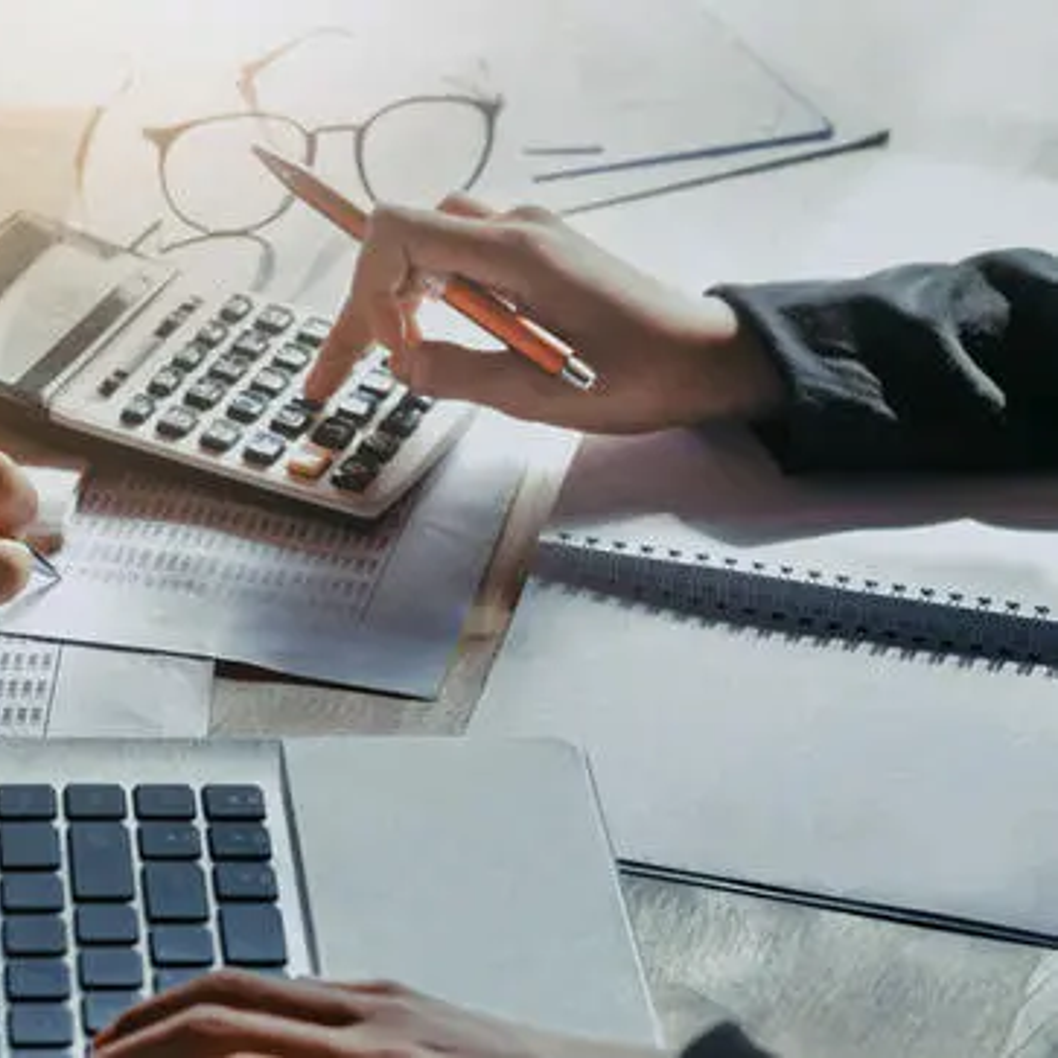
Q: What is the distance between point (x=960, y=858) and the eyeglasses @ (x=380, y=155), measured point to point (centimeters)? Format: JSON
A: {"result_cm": 41}
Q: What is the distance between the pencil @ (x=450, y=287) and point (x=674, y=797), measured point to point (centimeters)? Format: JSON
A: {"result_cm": 23}
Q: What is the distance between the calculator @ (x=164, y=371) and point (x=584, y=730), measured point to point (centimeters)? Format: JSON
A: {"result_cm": 21}
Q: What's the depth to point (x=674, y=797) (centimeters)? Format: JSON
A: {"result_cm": 108}
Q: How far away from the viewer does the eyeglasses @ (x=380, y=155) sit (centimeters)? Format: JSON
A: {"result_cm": 135}
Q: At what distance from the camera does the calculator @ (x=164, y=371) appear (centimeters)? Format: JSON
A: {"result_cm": 121}
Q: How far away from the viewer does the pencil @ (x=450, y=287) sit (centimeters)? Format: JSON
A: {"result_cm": 122}
